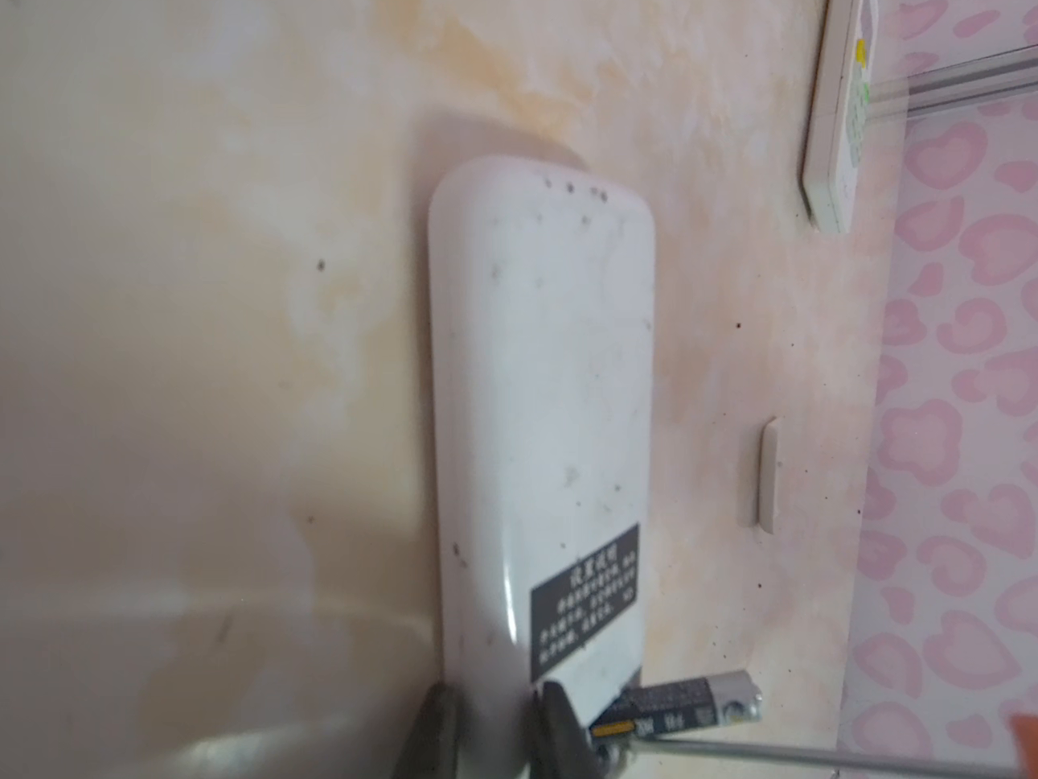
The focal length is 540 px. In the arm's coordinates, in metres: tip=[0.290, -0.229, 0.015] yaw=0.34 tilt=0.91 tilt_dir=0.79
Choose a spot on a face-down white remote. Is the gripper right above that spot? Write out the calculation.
Face-down white remote: pixel (542, 426)
Where the gripper would land: (485, 718)
Error right in the picture ≈ 0.006 m
Error up in the picture ≈ 0.048 m
Picture right, in the arm's axes = (cos(yaw), sin(yaw)) = (cos(0.34), sin(0.34)) = (0.943, 0.333)
Picture up, in the arm's axes = (-sin(yaw), cos(yaw)) = (-0.333, 0.943)
Move = error right · picture right + error up · picture up = 0.006 · (0.943, 0.333) + 0.048 · (-0.333, 0.943) = (-0.010, 0.047) m
Target = tip + move = (0.290, -0.229) + (-0.010, 0.047) = (0.280, -0.182) m
Length of the move = √((-0.010)² + 0.047²) = 0.048 m
Lined up (within 0.02 m)? 0.048 ≥ 0.02, so no
